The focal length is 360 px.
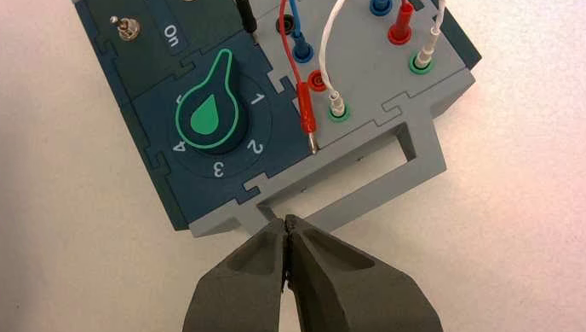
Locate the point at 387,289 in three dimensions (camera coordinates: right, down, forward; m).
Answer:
(0.020, 0.027, 0.081)

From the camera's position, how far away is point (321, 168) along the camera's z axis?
0.26 metres

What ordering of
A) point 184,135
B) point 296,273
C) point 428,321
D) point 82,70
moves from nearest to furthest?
point 428,321 < point 296,273 < point 184,135 < point 82,70

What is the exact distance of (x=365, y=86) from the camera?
0.817ft

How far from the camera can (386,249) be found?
0.28m

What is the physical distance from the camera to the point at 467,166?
0.28 metres

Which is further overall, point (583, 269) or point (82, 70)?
point (82, 70)

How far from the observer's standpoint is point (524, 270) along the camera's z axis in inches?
10.49

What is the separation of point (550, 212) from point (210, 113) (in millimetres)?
249

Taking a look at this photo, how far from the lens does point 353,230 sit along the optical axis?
29.0cm

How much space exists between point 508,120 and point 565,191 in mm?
62

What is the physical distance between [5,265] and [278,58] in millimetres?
376

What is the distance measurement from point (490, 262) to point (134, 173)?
0.32 m

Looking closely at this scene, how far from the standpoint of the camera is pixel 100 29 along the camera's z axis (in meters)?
0.29

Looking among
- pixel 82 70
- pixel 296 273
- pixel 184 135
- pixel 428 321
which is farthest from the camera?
pixel 82 70

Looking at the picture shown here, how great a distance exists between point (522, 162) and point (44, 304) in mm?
460

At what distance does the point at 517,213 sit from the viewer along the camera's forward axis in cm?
27.2

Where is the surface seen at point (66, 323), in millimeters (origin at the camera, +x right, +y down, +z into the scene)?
(-232, 161, 352)

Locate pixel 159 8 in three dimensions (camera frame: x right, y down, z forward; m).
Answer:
(-0.108, -0.127, 0.282)

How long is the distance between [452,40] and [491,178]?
0.346 feet

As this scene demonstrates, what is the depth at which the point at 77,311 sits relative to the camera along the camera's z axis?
351mm

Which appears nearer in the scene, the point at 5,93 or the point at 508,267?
the point at 508,267

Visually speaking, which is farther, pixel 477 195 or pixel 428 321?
pixel 477 195
